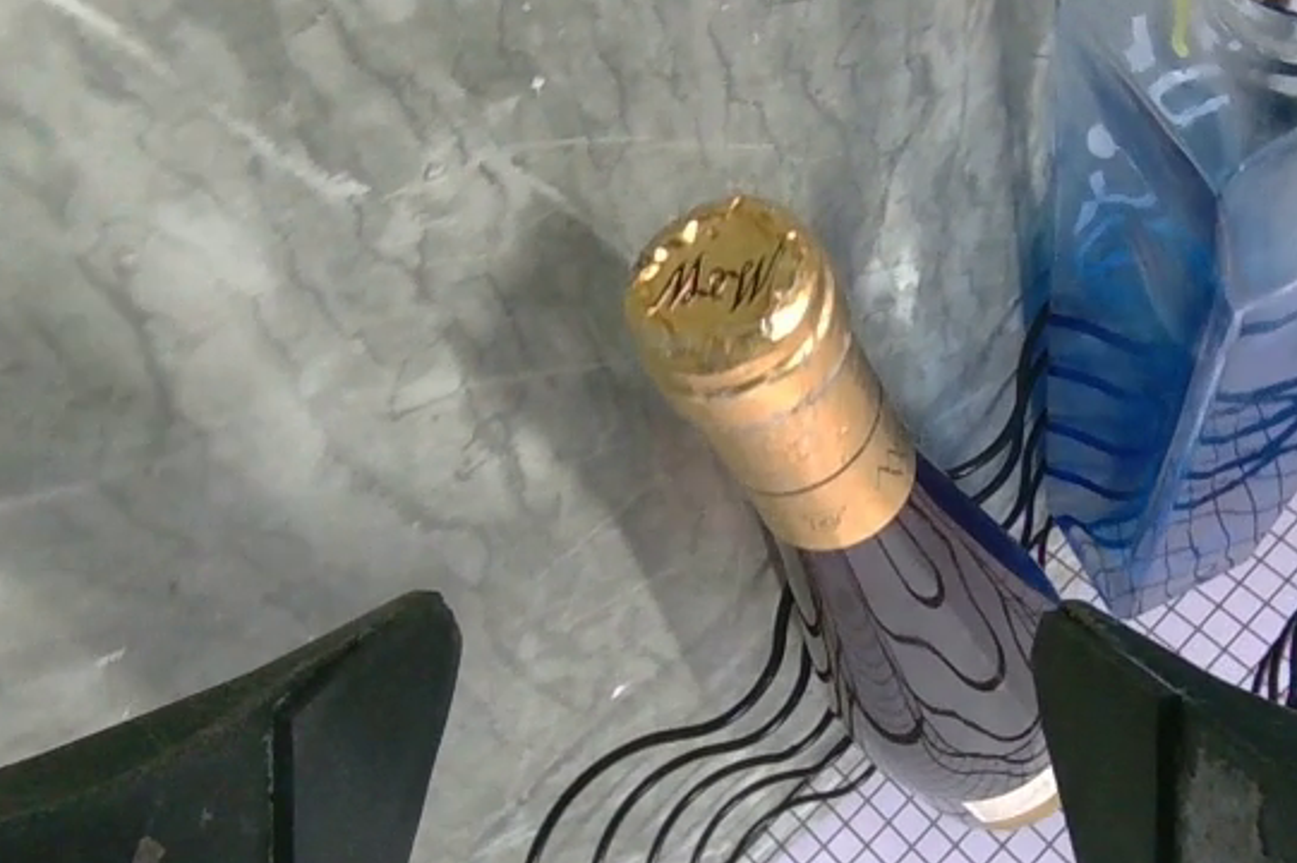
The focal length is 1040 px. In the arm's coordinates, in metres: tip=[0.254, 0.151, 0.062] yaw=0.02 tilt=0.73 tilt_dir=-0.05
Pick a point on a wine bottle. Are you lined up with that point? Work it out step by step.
Wine bottle: at (924, 598)
Spot straight below the gripper: (523, 396)
Gap right in the image ≈ 0.051 m
Gap up in the image ≈ -0.056 m
Image right, in the arm's axes = (cos(yaw), sin(yaw)) = (cos(0.02), sin(0.02)) = (1.000, 0.020)
Image up, in the arm's axes = (-sin(yaw), cos(yaw)) = (-0.020, 1.000)
Move = gap right * image right + gap up * image up = 0.051 * (1.000, 0.020) + (-0.056) * (-0.020, 1.000) = (0.052, -0.055) m
Goal = tip + move = (0.254, 0.151) + (0.052, -0.055) = (0.306, 0.096) m
Distance to move = sqrt(0.052^2 + (-0.055)^2) = 0.076 m
Lined up (within 0.02 m)? 0.076 >= 0.02, so no
